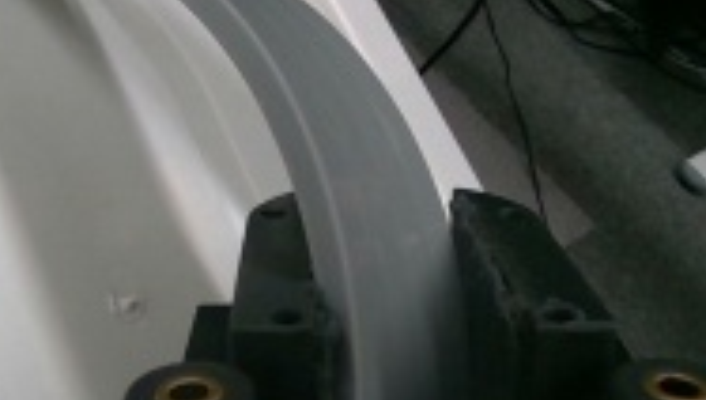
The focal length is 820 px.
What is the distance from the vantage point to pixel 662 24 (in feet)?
5.707

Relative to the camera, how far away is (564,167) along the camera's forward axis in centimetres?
150.9

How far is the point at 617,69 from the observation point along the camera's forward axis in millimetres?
1757

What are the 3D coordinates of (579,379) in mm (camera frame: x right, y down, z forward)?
(20, 16, 74)

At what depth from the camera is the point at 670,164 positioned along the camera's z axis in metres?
1.624

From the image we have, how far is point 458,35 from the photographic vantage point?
162.7cm

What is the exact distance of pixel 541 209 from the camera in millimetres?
1419

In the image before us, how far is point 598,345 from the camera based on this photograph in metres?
0.074

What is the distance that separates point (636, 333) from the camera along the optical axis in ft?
4.348

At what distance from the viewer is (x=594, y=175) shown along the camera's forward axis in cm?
152.2

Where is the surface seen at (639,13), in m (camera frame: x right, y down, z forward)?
(0.650, -0.425, 1.889)
